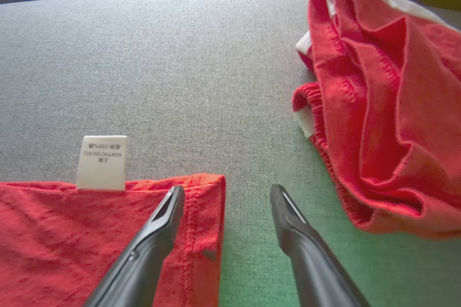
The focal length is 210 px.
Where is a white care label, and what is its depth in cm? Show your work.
Location: (102, 161)
Endpoints: (78, 161), (125, 163)
Size in pixels = √((125 - 78)² + (163 - 161)²) = 47 px
True size ≈ 3.0 cm
Depth = focal length · true size / size in pixels = 210 · 3.0 / 47 = 13.4 cm
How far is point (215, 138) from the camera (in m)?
0.14
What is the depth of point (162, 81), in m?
0.16
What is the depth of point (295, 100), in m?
0.13
